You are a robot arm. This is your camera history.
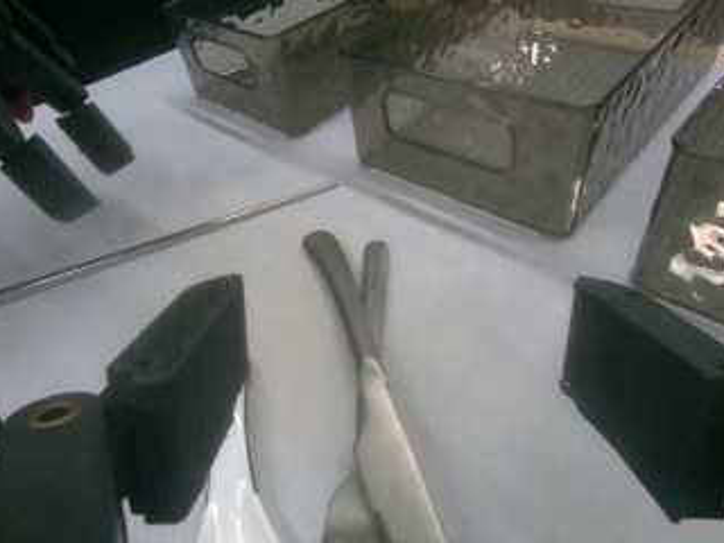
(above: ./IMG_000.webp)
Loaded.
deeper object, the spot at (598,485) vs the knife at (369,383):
the knife at (369,383)
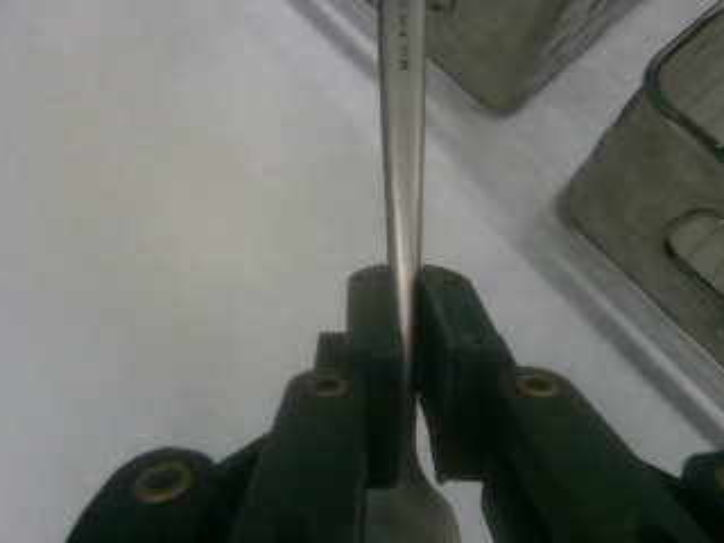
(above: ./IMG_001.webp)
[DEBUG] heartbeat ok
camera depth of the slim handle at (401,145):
9 cm
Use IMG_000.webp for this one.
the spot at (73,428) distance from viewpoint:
6 cm
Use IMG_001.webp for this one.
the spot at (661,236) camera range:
15 cm
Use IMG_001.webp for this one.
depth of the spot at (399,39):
9 cm
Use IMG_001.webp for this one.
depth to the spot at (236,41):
22 cm
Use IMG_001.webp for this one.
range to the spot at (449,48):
19 cm
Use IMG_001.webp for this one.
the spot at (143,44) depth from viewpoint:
22 cm
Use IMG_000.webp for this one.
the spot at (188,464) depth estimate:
7 cm
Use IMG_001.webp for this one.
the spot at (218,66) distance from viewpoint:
22 cm
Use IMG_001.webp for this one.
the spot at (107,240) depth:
20 cm
